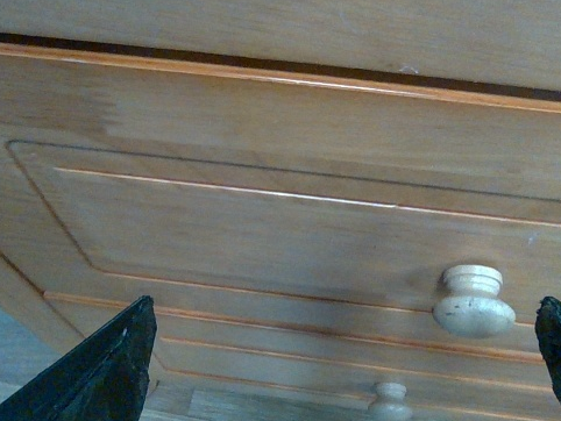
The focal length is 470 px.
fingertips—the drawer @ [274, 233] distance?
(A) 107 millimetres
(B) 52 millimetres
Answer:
B
